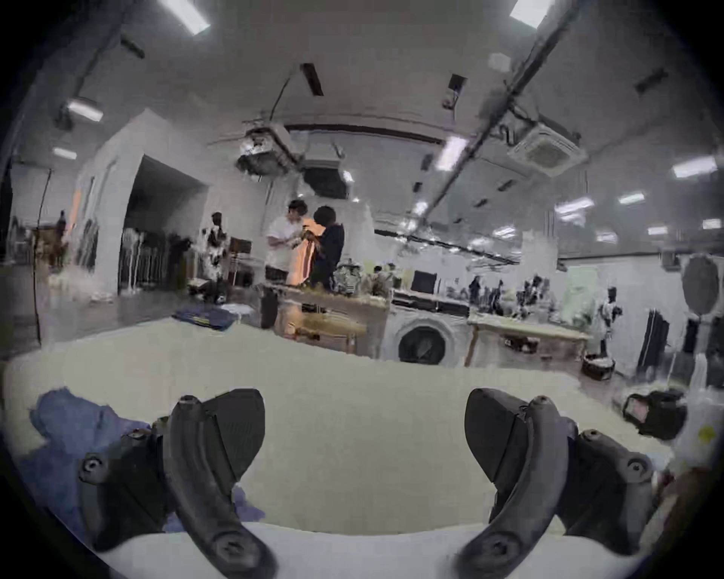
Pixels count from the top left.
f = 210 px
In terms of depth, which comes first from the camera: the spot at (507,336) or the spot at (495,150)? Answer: spot at (507,336)
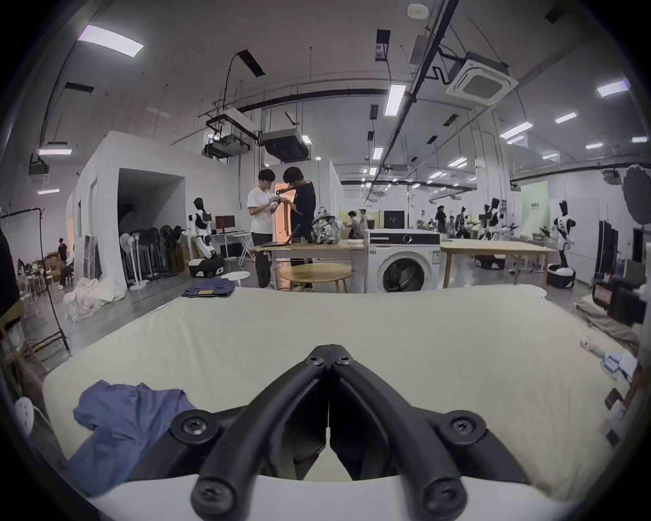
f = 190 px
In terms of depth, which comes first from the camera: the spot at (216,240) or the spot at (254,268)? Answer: spot at (254,268)
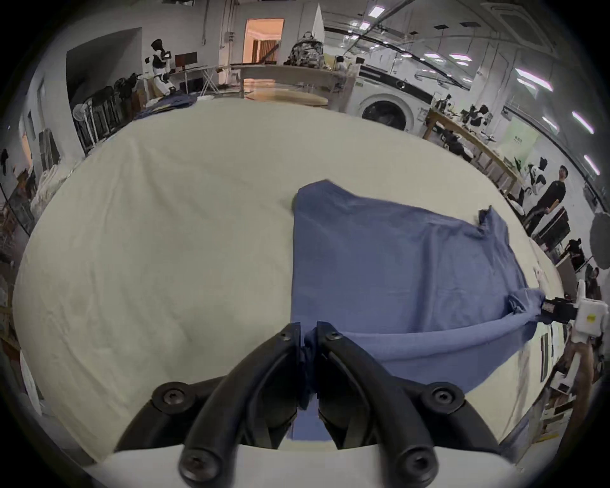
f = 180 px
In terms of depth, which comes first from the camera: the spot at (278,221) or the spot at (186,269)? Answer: spot at (186,269)
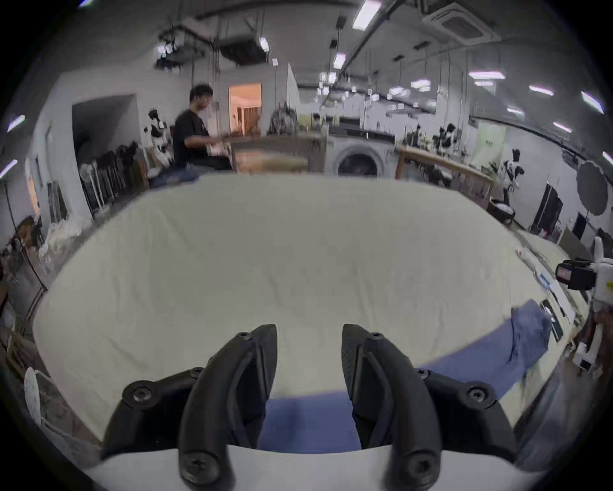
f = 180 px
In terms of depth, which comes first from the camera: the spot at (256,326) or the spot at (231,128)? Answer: spot at (256,326)
